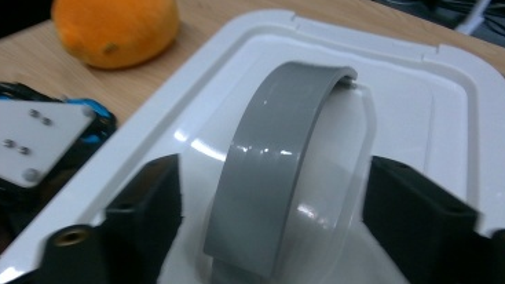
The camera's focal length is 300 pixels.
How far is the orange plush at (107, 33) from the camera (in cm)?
34.1
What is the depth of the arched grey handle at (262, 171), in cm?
9.9
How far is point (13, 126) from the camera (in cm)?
15.6
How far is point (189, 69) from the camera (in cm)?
17.8
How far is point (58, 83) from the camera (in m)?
0.37
